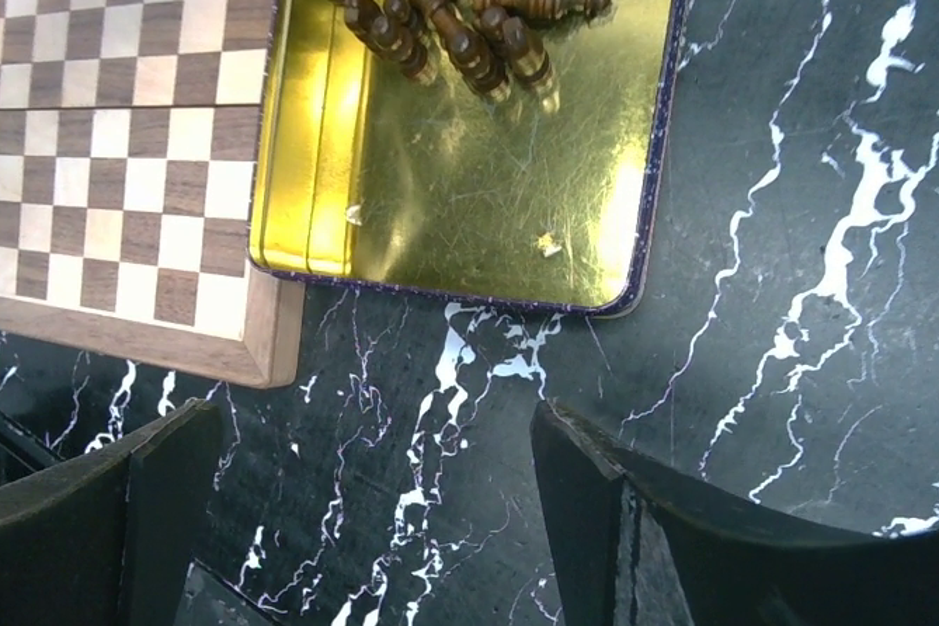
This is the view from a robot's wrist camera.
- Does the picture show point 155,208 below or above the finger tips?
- above
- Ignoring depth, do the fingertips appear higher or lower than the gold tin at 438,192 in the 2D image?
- lower
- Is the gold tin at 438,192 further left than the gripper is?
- no
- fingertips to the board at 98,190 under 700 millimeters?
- yes
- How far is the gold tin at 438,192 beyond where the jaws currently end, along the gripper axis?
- 162 millimeters
